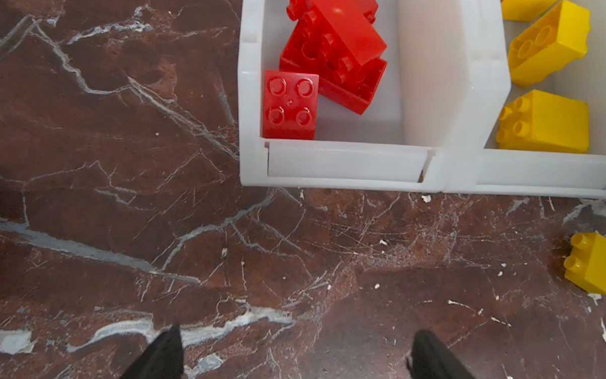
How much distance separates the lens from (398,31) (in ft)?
0.814

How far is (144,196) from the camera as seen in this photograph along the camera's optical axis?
21.3 cm

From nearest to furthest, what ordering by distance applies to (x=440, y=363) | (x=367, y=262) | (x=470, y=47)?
(x=440, y=363)
(x=470, y=47)
(x=367, y=262)

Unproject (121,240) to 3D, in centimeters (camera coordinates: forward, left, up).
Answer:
(20.8, 11.1, -2.8)

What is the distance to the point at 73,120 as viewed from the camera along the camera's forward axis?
0.702ft

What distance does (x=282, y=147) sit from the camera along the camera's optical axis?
0.598 feet

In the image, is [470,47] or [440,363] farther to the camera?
[470,47]

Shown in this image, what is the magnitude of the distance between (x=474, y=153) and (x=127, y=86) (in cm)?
22.0

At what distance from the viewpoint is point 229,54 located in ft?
0.764

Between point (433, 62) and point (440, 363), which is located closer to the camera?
point (440, 363)

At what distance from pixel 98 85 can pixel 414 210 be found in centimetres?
22.6

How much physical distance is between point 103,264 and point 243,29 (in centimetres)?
15.3

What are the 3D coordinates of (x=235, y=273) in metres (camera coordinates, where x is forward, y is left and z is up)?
(0.214, 0.042, -0.047)

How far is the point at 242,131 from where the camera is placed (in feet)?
0.559

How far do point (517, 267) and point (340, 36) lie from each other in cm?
18.6

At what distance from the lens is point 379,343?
0.218 m

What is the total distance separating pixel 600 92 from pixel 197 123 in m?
0.267

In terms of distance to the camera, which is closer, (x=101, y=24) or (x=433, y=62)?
(x=433, y=62)

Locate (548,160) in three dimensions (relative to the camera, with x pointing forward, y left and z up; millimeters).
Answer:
(201, -143, 17)

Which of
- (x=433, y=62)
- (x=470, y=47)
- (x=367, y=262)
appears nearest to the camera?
(x=470, y=47)

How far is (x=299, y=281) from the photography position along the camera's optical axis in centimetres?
21.8

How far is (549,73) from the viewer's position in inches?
9.16

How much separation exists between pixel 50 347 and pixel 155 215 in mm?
86
